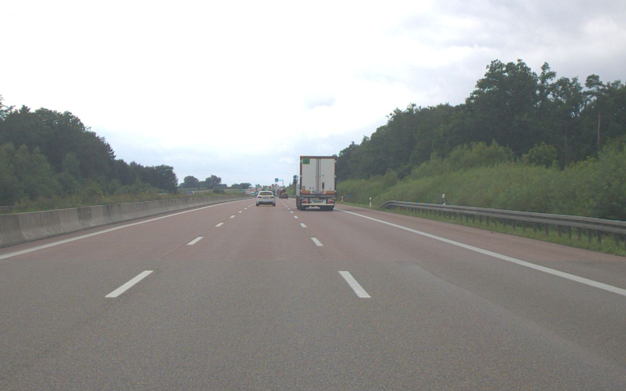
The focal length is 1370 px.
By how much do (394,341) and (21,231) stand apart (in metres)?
24.2

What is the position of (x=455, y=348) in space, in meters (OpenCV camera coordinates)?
(1.36, 1.45, 13.13)

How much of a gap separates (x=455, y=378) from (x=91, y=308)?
23.8 feet

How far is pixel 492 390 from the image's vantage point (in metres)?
10.5

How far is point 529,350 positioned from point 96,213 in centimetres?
3893

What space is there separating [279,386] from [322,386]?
335 mm

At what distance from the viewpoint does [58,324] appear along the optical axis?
49.8ft

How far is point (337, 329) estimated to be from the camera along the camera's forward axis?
1469 cm

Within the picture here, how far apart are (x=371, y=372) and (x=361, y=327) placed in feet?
12.1

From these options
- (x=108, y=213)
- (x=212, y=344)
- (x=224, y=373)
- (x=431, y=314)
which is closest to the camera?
(x=224, y=373)

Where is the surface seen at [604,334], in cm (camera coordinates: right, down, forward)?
(309, 147, 1457)

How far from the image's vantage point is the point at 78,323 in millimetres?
15318

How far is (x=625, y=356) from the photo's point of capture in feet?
41.7

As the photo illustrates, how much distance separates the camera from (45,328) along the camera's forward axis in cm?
1472

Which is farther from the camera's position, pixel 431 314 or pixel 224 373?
pixel 431 314

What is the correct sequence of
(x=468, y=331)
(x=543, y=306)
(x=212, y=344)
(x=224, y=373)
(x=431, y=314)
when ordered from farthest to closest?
(x=543, y=306) > (x=431, y=314) > (x=468, y=331) > (x=212, y=344) > (x=224, y=373)

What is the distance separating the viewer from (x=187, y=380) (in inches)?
426

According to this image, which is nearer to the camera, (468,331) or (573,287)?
(468,331)

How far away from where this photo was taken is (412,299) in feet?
62.0

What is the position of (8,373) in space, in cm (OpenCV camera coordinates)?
(-252, 147, 1132)

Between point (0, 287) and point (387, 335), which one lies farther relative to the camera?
point (0, 287)

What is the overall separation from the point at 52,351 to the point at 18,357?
1.79 ft

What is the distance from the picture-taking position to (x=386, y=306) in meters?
17.8
